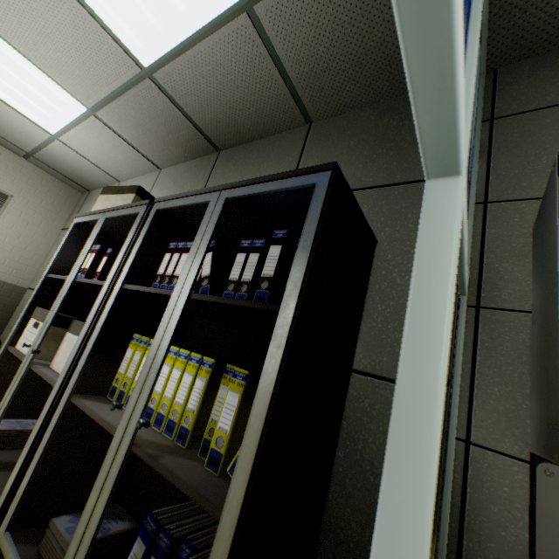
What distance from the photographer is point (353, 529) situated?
1.02m

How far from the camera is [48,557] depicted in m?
1.05

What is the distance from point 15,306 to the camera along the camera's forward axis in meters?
4.03

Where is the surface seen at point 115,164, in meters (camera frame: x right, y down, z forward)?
(-2.03, -1.42, 3.46)

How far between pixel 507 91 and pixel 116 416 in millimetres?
2365

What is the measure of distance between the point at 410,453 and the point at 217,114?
8.40ft

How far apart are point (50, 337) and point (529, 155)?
111 inches

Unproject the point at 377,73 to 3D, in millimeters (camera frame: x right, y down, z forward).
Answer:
(583, -1221, 1659)

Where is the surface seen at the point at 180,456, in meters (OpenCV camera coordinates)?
(-0.34, 0.60, 0.95)

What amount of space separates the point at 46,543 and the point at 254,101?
264 cm

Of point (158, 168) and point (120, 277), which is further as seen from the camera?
point (158, 168)

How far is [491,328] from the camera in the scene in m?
1.04

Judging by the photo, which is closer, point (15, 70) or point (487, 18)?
point (487, 18)

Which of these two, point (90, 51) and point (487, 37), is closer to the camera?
point (487, 37)

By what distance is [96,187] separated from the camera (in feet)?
13.9

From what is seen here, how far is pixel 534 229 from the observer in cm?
104

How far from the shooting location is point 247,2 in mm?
1516

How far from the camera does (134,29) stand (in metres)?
1.81

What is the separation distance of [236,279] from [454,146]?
907 mm

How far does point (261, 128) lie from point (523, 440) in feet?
7.96

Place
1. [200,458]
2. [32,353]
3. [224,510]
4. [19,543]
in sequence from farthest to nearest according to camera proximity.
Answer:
[32,353], [19,543], [200,458], [224,510]

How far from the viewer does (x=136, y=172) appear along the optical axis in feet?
11.5

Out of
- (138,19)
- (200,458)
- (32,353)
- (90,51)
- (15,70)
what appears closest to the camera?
(200,458)
